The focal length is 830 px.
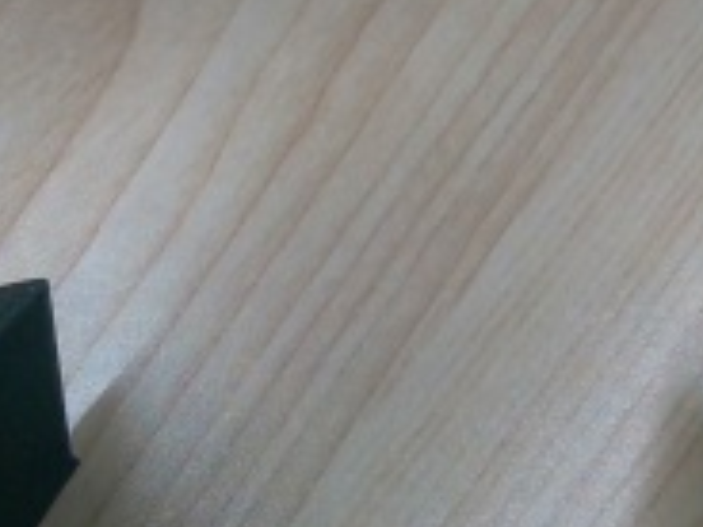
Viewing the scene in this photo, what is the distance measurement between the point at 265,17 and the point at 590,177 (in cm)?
5.6

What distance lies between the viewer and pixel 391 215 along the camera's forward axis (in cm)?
11.5

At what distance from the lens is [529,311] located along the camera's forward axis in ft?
0.355

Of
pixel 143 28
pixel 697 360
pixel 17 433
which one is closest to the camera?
pixel 17 433

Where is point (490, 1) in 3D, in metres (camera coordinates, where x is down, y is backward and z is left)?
(-0.041, -0.135, -0.022)

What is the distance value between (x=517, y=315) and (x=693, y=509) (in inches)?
1.24

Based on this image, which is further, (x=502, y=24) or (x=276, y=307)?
(x=502, y=24)

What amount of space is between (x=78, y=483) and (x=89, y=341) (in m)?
0.018

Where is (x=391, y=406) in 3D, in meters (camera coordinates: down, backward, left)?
(0.018, -0.102, -0.005)

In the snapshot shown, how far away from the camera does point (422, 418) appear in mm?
101

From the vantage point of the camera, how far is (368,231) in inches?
4.48

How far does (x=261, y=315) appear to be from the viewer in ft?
0.353

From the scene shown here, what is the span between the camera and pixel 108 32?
0.131 metres

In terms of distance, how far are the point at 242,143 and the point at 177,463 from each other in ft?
0.156

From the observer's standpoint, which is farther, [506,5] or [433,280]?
[506,5]

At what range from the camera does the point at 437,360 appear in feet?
0.344

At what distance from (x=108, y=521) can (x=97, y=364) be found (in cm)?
2.0

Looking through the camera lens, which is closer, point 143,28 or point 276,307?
point 276,307

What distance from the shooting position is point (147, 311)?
0.108 m

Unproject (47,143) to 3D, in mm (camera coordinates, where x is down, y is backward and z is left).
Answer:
(-17, -120, 44)

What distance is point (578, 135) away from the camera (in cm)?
12.2

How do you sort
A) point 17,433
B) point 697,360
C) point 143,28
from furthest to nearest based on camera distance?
point 143,28
point 697,360
point 17,433
